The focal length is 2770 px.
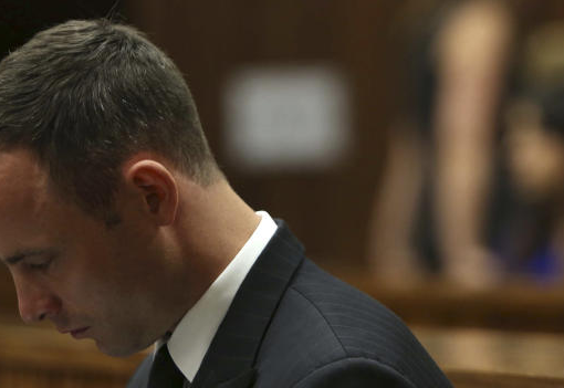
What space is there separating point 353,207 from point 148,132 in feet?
25.3

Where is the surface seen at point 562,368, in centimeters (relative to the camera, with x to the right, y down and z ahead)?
(27, 17, 268)

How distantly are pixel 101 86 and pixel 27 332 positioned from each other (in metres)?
2.01

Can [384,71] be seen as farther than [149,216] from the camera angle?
Yes

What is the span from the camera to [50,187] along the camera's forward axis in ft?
7.21

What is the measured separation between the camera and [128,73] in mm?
2238

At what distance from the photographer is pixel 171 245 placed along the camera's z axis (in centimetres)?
226

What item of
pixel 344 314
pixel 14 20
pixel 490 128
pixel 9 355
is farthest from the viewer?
pixel 14 20

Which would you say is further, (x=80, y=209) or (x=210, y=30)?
(x=210, y=30)

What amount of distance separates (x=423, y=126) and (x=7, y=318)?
6.98 ft

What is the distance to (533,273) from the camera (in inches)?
301

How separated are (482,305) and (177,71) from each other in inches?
114

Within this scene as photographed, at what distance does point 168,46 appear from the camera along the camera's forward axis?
9770mm

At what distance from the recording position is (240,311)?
88.4 inches

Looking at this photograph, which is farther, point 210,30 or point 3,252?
point 210,30

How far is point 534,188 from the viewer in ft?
24.6

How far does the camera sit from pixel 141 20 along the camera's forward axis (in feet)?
32.1

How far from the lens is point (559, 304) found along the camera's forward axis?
5035mm

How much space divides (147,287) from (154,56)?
0.19 meters

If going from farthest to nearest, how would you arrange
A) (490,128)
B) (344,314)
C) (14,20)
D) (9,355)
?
(14,20)
(490,128)
(9,355)
(344,314)

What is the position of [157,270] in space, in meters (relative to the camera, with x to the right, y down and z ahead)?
(-0.10, 0.06, 2.26)

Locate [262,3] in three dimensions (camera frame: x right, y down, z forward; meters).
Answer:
(-0.07, -0.68, 9.91)

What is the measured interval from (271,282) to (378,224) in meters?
7.55
